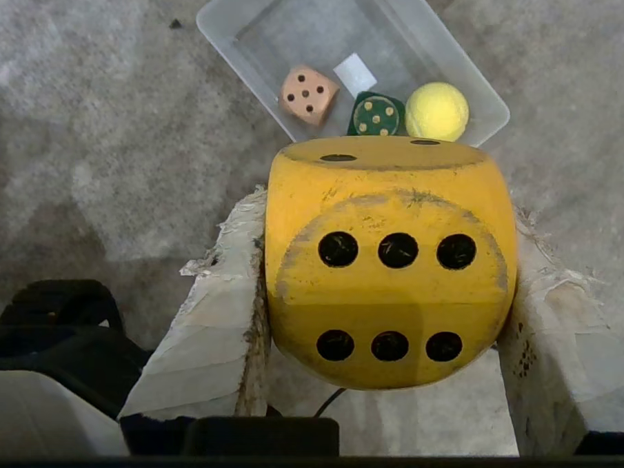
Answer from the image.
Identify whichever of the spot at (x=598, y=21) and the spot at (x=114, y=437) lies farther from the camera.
The spot at (x=598, y=21)

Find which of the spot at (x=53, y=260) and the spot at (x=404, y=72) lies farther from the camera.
The spot at (x=53, y=260)

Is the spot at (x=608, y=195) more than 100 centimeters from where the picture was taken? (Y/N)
N

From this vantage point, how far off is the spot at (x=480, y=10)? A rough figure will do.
47 centimeters

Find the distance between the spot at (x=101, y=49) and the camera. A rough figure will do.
52 centimeters

